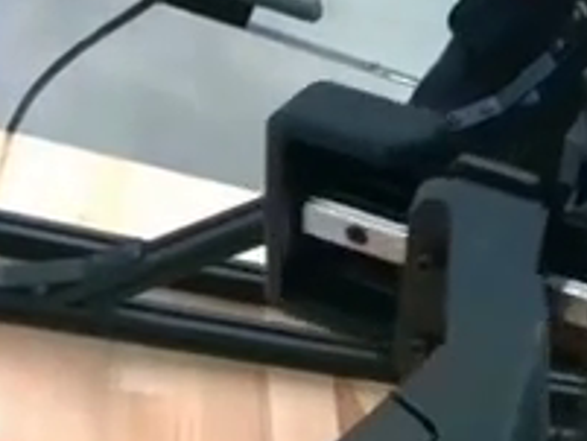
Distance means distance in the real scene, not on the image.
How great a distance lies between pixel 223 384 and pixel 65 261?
4.58 inches

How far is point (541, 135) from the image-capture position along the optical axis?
1.747 feet

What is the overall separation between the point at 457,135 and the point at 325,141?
3.1 cm

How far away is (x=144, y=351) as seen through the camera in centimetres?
60.5

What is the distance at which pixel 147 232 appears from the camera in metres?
0.679

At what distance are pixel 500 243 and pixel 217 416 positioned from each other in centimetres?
42.3

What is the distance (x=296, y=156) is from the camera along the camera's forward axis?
8.60 inches

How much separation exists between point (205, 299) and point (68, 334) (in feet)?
0.286

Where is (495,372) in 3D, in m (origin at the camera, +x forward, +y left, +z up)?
(0.079, -0.017, -0.013)

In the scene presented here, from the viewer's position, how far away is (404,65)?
9.379ft

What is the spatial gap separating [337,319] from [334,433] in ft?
1.243

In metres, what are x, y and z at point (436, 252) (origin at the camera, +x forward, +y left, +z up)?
(0.197, -0.030, -0.007)

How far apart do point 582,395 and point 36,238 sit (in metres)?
0.464

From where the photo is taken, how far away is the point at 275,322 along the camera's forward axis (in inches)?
25.07

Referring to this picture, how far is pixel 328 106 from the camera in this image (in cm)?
21.5

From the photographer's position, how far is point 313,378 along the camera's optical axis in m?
0.636

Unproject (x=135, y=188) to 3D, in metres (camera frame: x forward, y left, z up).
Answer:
(0.706, 0.105, 0.024)

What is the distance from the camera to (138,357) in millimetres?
600
